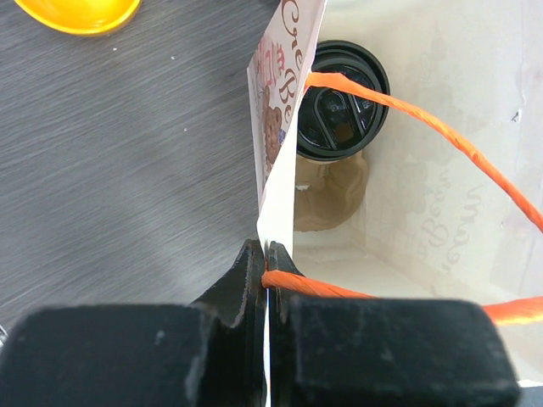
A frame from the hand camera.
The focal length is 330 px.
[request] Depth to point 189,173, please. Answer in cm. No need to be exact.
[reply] Around 36 centimetres.
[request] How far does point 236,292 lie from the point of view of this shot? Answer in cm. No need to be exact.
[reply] Roughly 9 centimetres.
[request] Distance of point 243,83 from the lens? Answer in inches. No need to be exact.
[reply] I'd say 14 inches.
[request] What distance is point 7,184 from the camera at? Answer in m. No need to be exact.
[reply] 0.33 metres or so.
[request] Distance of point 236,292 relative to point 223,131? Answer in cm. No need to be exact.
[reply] That's roughly 30 centimetres.
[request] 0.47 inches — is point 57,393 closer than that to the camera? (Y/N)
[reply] N.
